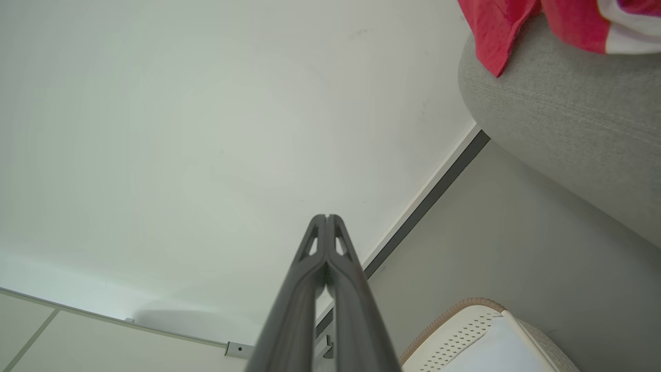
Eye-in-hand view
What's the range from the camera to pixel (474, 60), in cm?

29.7 cm

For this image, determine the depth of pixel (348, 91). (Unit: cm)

56.7 cm

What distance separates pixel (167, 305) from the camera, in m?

0.954 m

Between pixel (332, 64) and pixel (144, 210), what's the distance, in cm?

65.2 cm

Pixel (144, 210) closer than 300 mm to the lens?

no

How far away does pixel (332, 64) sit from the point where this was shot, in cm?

53.5 cm

